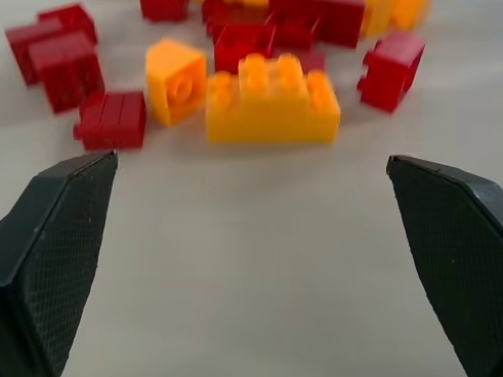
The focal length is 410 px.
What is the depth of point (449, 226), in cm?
7.6
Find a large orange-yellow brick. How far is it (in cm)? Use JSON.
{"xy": [176, 71], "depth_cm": 18.9}
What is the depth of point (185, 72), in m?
0.193
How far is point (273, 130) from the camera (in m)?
0.189
